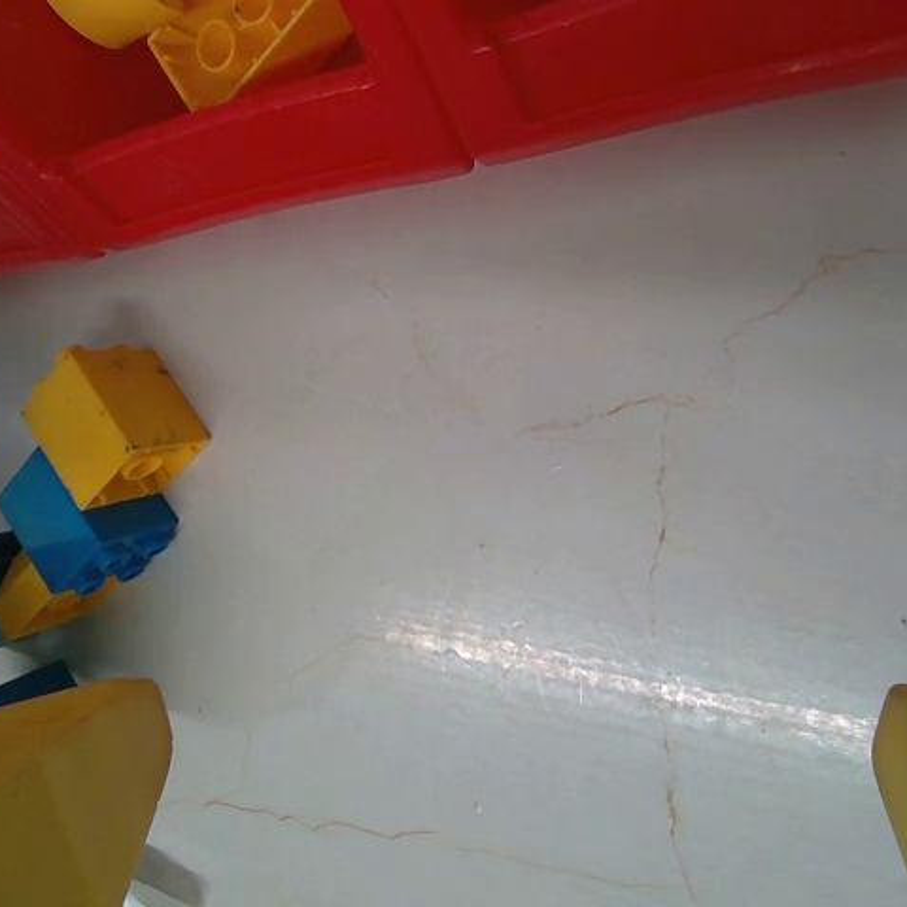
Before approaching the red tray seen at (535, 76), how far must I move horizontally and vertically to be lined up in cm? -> 0.2 cm to the right / 7.3 cm up
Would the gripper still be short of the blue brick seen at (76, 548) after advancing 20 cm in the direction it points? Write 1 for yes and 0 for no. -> 0
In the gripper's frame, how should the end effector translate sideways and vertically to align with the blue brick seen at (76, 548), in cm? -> 13.9 cm to the left / 5.8 cm down
